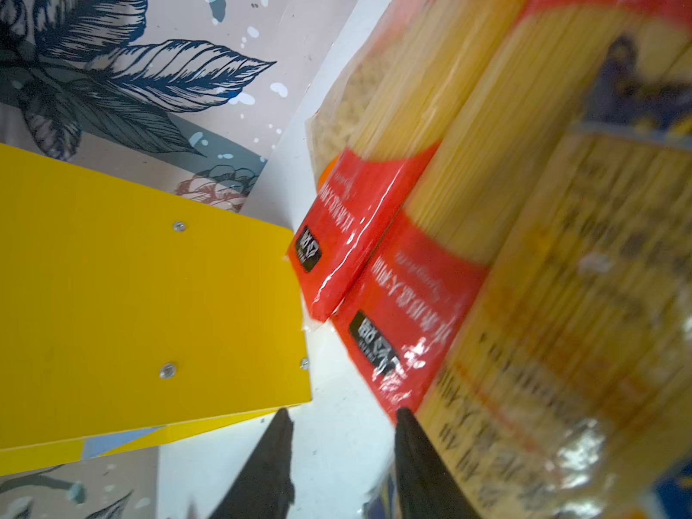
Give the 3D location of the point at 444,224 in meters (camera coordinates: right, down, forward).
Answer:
(0.053, -0.018, 0.158)

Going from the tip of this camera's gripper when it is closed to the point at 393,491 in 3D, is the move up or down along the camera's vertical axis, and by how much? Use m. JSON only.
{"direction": "down", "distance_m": 0.112}

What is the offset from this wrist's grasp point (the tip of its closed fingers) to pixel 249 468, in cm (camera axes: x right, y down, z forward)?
(-2.1, -0.3, -2.6)

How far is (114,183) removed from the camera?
0.844 feet

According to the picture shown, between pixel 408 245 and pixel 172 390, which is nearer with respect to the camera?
pixel 408 245

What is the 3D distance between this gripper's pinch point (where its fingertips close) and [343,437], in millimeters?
200

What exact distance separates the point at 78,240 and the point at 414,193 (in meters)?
0.252

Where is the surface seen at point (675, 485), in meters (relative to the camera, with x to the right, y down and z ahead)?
(0.100, 0.064, 0.090)

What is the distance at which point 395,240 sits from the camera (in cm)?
17.9

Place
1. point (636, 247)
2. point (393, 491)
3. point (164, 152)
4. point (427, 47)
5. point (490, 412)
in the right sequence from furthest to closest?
point (164, 152)
point (393, 491)
point (427, 47)
point (490, 412)
point (636, 247)

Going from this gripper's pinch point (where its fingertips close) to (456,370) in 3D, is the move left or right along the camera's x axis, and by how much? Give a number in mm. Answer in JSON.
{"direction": "right", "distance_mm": 55}

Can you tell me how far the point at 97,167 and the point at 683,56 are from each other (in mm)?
637

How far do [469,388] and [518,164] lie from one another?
0.323 ft

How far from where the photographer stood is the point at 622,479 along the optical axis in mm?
96

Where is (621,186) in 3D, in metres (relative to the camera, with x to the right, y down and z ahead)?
(0.089, -0.022, 0.094)

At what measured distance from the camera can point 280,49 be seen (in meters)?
0.422

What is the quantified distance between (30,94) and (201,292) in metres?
0.380

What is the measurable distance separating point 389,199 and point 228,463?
0.434 meters

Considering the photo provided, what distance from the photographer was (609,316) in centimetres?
9.6

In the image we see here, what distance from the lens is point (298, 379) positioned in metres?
0.305

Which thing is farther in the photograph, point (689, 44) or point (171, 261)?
point (171, 261)

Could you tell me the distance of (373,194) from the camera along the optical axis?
0.185 m

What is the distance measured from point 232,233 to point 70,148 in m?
0.339

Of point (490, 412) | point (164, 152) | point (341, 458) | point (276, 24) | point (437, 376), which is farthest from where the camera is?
point (164, 152)

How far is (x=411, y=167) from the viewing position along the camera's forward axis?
0.175 m

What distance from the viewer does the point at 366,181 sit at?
0.621 feet

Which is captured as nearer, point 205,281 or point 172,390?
point 172,390
